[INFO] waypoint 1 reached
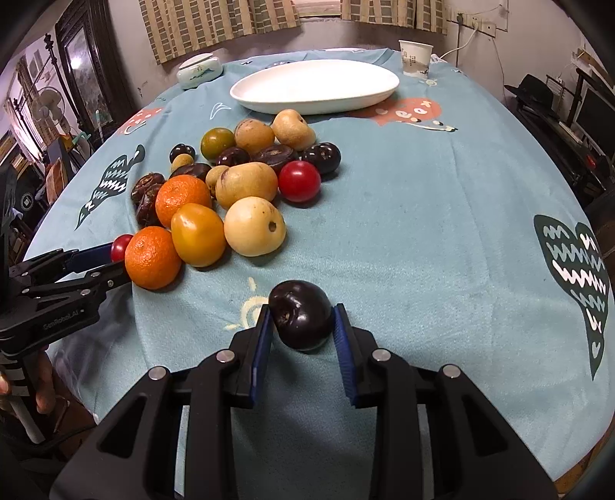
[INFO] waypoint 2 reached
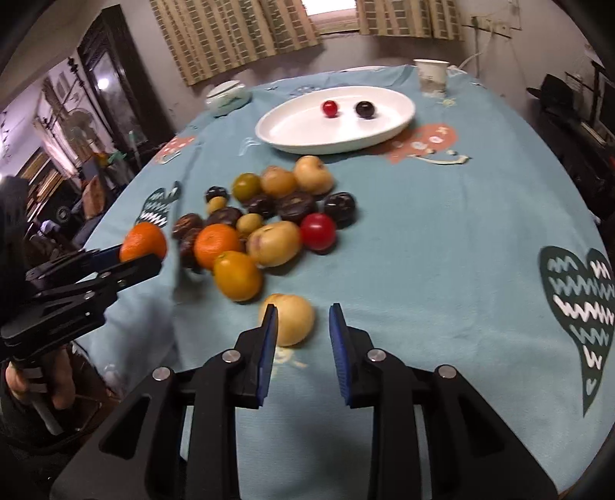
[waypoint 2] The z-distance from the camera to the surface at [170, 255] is 258 mm.
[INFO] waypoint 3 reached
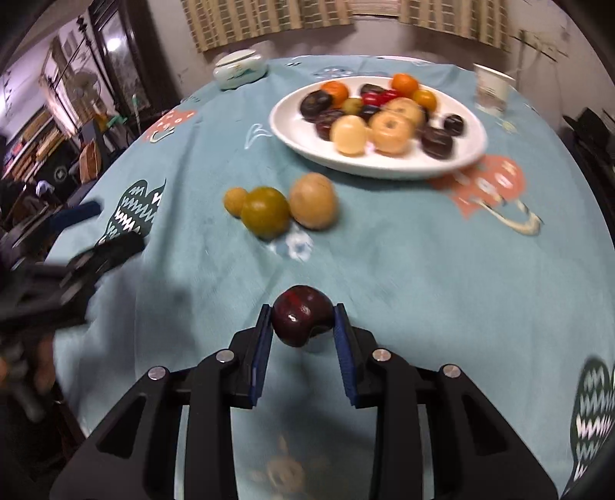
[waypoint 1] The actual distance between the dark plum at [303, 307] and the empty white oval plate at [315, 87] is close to 362 mm.
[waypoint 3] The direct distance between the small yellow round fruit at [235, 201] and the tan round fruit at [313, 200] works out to 76 mm.
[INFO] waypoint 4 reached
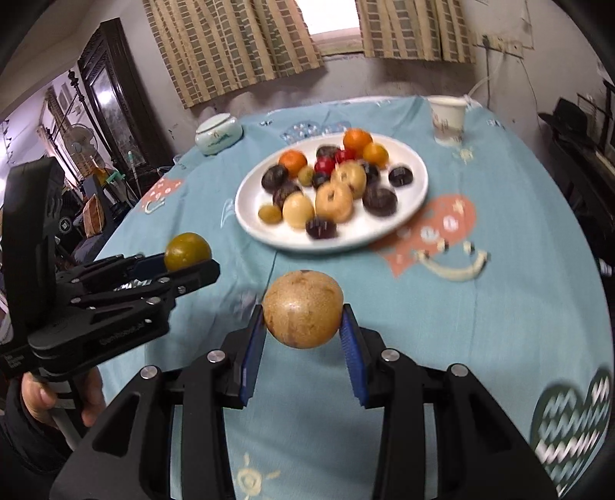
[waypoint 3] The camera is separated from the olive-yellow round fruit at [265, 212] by 169 mm.
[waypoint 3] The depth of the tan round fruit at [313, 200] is 162 mm.
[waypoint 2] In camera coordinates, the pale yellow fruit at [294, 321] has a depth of 147 mm.
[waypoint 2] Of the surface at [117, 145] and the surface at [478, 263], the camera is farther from the surface at [117, 145].
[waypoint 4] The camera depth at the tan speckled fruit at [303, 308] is 103 mm.
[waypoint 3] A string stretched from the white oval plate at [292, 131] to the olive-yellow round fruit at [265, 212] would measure 141 mm.
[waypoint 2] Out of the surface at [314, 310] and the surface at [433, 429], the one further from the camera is the surface at [314, 310].
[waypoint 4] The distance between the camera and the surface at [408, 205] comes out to 235 mm.
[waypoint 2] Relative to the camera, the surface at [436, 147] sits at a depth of 254 mm.
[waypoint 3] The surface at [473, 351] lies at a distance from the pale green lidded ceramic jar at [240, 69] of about 635 mm.
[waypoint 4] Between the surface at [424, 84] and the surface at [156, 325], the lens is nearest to the surface at [156, 325].
